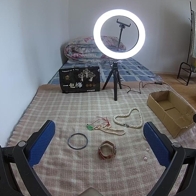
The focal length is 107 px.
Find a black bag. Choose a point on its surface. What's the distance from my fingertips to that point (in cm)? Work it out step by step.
Where the fingertips would meet: pixel (97, 118), depth ≈ 13.1 cm
Black bag: pixel (79, 81), depth ≈ 60.6 cm
Ahead = object depth - fingertip depth = 60.6 - 13.1 = 47.5 cm
Right of the fingertips ≈ -10.6 cm
Down from the fingertips ≈ -9.4 cm
Total distance = sqrt(ahead^2 + right^2 + down^2) = sqrt(47.5^2 + (-10.6)^2 + (-9.4)^2) = 49.6 cm
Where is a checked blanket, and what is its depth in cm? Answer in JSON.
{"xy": [67, 106], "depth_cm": 50.6}
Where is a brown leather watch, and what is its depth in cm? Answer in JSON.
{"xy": [106, 150], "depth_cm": 31.0}
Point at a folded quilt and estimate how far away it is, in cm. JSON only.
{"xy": [84, 51], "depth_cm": 119.9}
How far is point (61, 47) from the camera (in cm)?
118.8
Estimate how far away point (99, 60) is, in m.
1.279
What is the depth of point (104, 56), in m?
1.265
